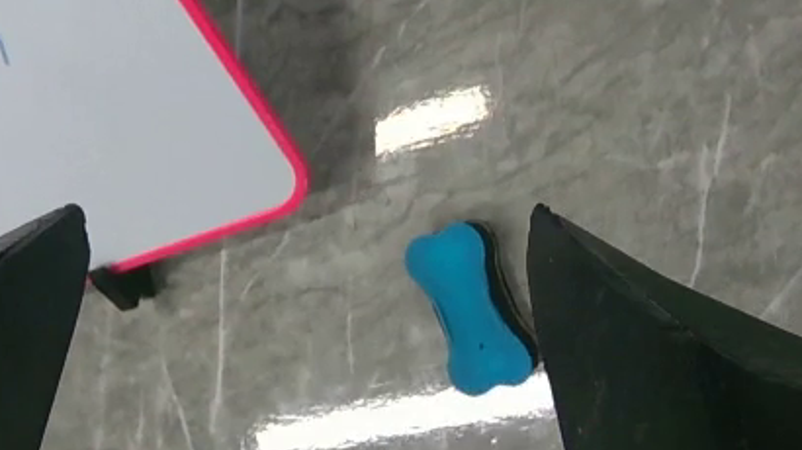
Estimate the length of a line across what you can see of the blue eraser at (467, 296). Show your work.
True size ≈ 6.9 cm
Opposite edges: (442, 232), (502, 385)
Size in pixels = √((502 - 442)² + (385 - 232)²) = 164 px
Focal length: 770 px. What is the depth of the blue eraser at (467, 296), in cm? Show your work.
Distance from the camera = focal length × true size / size in pixels = 770 × 6.9 / 164 = 32.4 cm
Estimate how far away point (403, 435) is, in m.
0.365
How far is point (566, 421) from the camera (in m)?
0.123
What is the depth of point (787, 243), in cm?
29.5
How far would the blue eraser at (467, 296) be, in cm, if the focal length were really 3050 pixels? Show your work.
Distance from the camera = focal length × true size / size in pixels = 3050 × 6.9 / 164 = 128.3 cm
